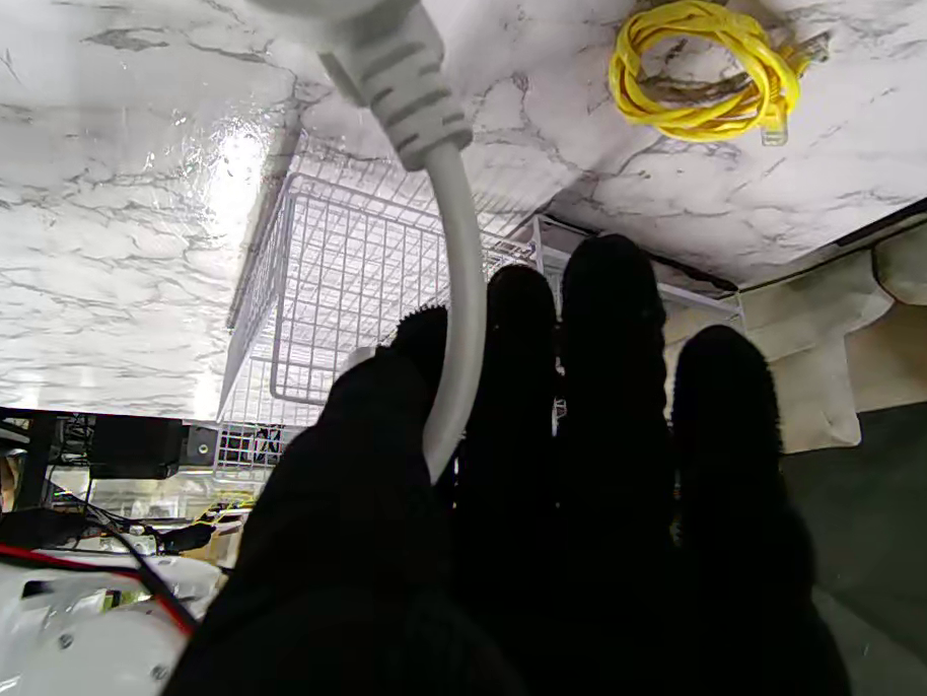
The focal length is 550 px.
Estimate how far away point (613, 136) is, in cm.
34.2
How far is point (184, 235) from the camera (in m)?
0.418
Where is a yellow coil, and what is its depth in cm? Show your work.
Pixel: (703, 124)
Edges: (616, 44), (795, 104)
Apparent span = sqrt((795 - 616)^2 + (104 - 44)^2) = 189 px
Actual span: about 9.7 cm
Distance from the camera = focal length * actual span / apparent span = 550 * 9.7 / 189 = 28.2 cm
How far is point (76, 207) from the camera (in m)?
0.379
